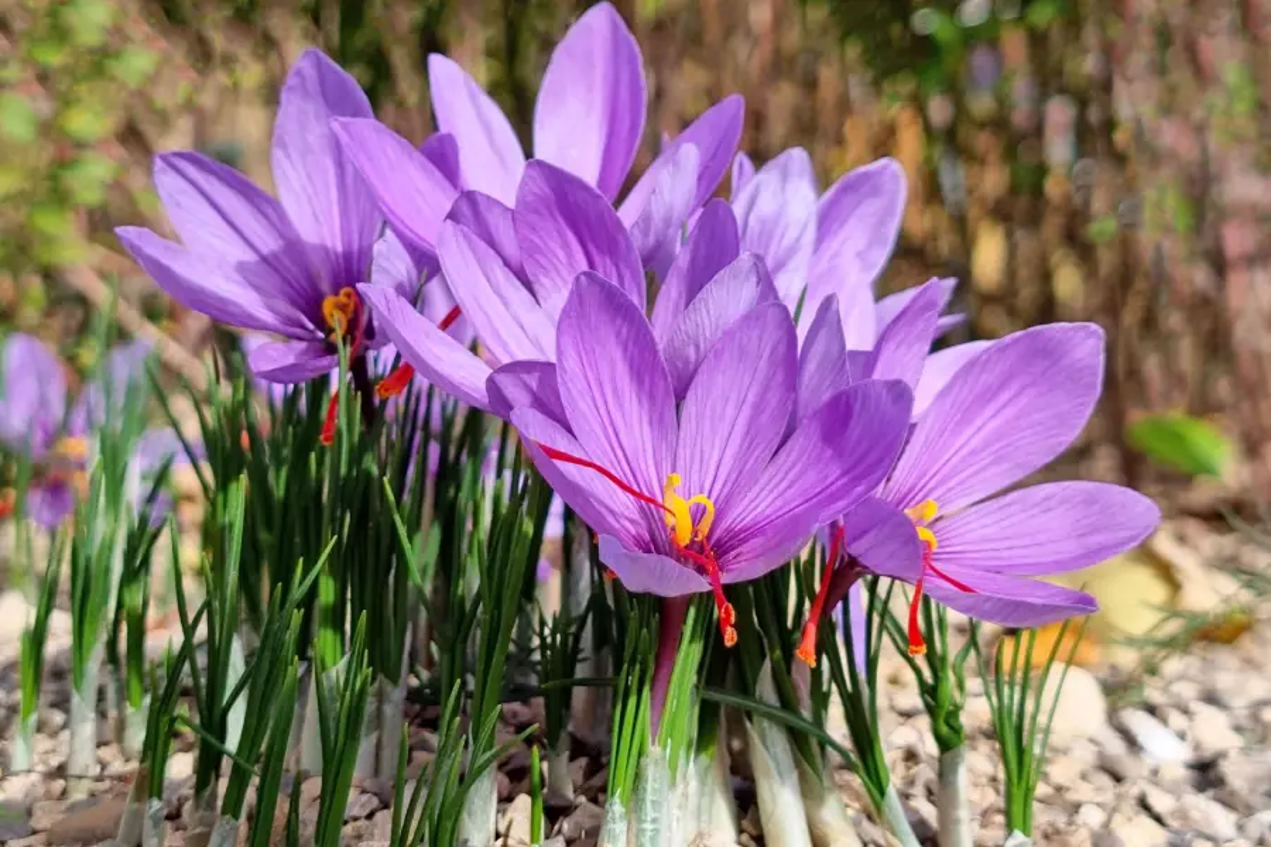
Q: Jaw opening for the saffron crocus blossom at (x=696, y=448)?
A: Around 0.047 metres
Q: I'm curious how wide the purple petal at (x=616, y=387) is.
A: Around 0.013 metres
